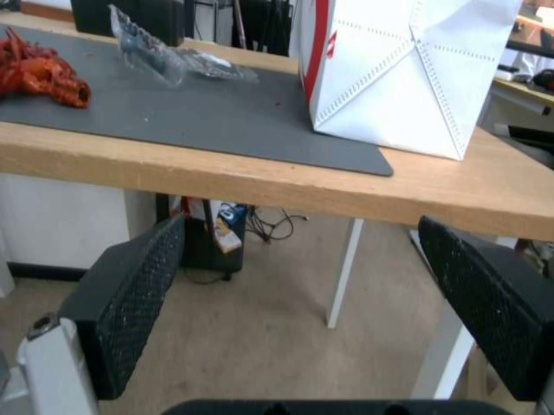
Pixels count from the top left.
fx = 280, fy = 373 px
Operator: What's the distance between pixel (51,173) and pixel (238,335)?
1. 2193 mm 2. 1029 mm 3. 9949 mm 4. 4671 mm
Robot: 2
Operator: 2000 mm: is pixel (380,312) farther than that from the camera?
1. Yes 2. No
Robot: 2
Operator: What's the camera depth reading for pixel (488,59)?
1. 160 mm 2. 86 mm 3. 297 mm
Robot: 3
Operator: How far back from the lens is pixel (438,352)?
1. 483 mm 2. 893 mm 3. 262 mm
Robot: 1
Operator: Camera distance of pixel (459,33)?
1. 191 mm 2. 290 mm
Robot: 2
